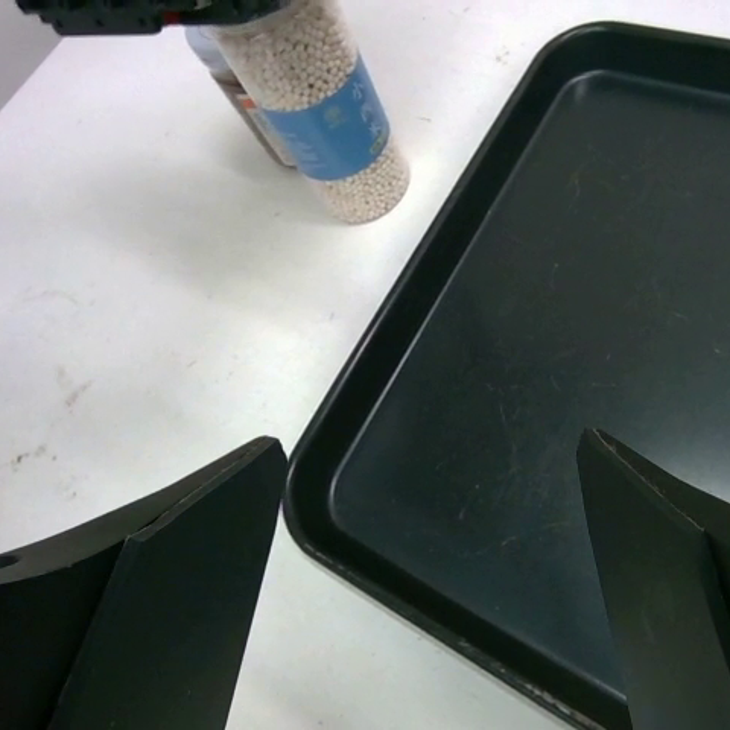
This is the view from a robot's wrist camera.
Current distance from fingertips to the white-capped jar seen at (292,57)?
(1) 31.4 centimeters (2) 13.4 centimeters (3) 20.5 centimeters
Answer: 3
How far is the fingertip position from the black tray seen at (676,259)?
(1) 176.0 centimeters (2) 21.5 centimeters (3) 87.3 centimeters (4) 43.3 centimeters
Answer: 2
